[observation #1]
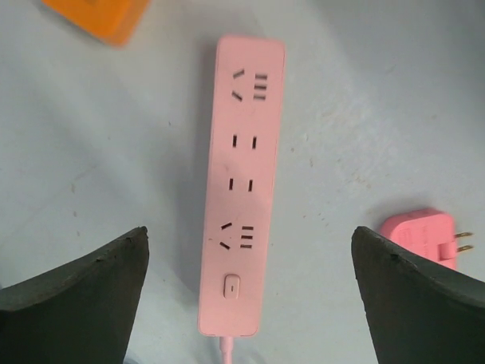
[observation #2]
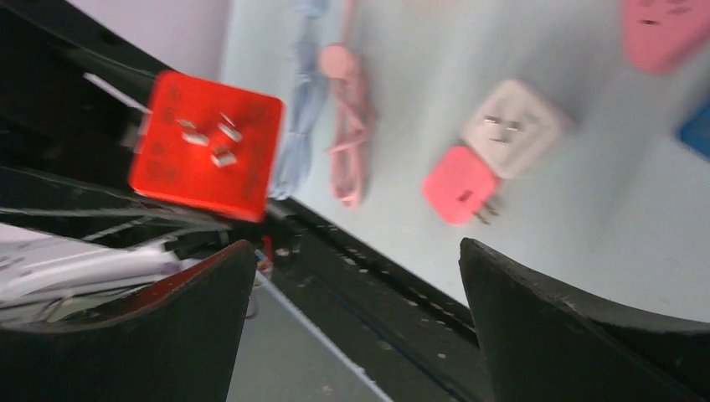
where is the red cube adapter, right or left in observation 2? left
